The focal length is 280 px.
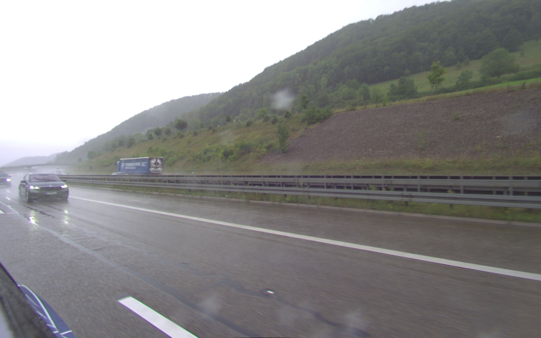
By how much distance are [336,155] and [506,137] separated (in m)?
18.7

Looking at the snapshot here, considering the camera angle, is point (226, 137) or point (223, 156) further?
point (226, 137)

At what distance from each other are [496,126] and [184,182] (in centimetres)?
3495

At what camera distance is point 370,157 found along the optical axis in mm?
36037

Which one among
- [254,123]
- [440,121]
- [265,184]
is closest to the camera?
[265,184]

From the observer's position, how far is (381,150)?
122 feet

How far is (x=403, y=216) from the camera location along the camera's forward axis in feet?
30.9

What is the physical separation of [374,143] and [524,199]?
111 ft

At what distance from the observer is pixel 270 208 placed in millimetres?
13266

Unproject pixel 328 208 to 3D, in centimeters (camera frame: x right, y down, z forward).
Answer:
(246, 156, 1111)

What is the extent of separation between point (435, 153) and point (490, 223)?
27.1 metres

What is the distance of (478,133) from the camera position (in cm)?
3224

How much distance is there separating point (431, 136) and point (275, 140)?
2838cm

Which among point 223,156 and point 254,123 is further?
point 254,123

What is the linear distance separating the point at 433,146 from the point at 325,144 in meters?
16.0

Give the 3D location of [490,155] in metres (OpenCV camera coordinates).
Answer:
(21.80, -1.14, 27.28)

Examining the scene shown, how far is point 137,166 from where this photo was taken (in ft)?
166

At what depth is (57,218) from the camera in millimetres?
9054

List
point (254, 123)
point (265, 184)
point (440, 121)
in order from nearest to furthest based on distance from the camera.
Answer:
point (265, 184) < point (440, 121) < point (254, 123)

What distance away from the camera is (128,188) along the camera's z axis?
23863 millimetres

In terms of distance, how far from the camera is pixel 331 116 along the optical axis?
5907cm

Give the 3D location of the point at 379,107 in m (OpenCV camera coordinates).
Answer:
(21.42, -11.09, 53.23)

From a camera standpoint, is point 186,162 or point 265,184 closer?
point 265,184
